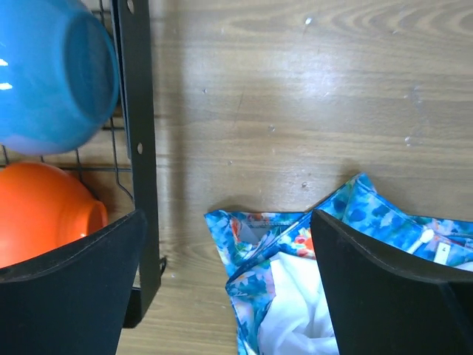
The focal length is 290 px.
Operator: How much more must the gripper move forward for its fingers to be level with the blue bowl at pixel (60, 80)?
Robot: 0.066 meters.
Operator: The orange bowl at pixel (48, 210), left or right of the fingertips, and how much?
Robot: Left 0.129 meters.
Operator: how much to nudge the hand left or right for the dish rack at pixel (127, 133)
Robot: Left 0.071 meters.
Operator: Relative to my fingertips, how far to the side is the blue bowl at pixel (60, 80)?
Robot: Left 0.094 meters.
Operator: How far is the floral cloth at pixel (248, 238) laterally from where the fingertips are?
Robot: Right 0.015 meters.
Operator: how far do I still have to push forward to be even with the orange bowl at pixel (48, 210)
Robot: 0.035 meters.
